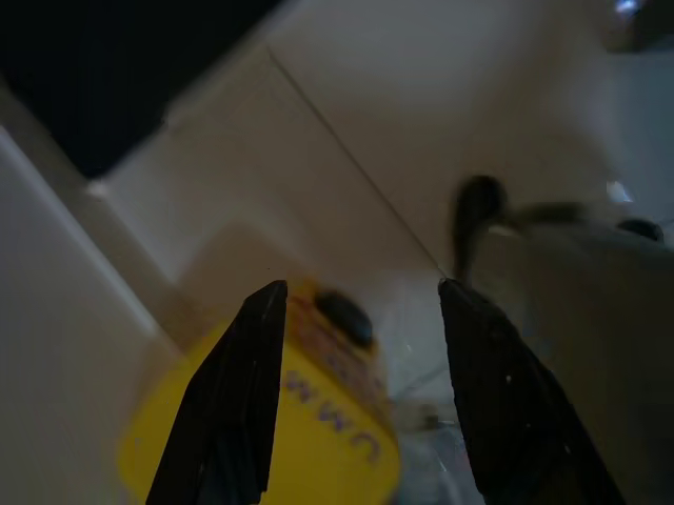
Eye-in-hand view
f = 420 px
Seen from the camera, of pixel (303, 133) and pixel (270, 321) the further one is pixel (303, 133).
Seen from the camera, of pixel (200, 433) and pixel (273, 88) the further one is pixel (273, 88).
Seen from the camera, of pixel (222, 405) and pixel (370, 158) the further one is pixel (370, 158).
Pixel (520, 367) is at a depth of eight centimetres.
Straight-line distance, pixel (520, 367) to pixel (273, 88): fifty-seven centimetres.
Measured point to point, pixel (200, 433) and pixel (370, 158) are fifty-five centimetres apart.
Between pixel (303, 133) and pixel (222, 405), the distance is fifty-five centimetres.
